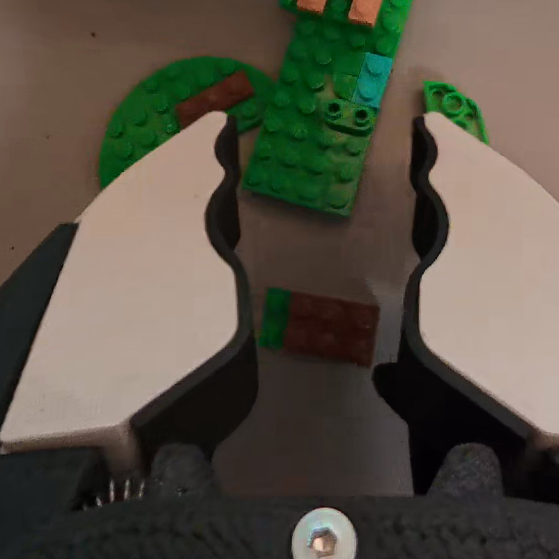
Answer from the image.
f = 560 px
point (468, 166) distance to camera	102 mm.
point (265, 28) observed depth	170 mm.
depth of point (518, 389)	69 mm.
